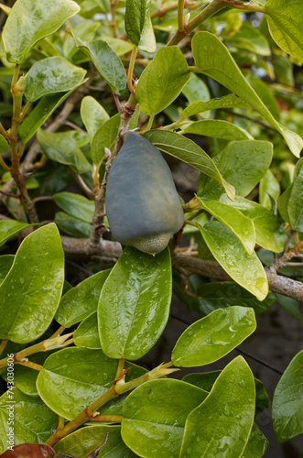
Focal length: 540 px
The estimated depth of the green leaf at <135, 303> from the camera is 30.1 cm.
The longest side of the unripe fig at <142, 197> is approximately 6.2 cm.
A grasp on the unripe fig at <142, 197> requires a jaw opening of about 3.6 cm.
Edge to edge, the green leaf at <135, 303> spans 3.9 cm.
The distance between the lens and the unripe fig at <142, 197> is 27.1 cm.
